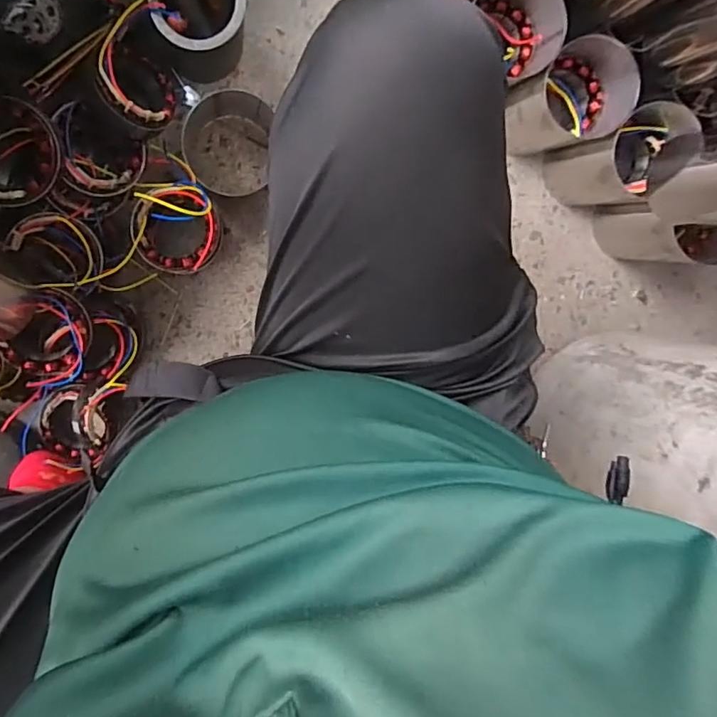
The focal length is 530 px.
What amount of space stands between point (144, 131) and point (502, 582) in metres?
0.62

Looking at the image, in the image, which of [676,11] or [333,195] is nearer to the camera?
[333,195]

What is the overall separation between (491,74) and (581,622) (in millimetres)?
293

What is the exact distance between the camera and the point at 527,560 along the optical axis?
0.24 m

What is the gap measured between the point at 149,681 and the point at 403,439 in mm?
183

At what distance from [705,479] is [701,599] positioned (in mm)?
424

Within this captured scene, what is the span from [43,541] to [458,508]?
366mm

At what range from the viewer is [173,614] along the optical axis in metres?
0.28

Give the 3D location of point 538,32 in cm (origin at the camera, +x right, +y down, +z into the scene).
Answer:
(22.7, -42.8, 69.6)

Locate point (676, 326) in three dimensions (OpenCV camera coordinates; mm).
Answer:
(511, -62, 971)

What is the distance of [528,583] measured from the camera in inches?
9.02

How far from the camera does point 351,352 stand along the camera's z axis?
41.9 centimetres

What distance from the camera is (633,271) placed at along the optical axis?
94.3 centimetres

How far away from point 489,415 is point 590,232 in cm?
59.9

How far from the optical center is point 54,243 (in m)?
0.62

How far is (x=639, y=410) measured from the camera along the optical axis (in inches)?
27.32

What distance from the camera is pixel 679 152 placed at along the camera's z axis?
0.76 meters

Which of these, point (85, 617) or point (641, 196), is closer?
point (85, 617)

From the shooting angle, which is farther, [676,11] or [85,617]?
[676,11]

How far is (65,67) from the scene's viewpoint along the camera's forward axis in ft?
1.85

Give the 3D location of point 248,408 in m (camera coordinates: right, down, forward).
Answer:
(-0.075, 0.031, 0.342)

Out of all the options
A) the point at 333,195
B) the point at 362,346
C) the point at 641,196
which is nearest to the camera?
the point at 333,195

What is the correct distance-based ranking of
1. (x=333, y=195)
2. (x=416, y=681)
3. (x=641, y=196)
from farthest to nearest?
(x=641, y=196)
(x=333, y=195)
(x=416, y=681)
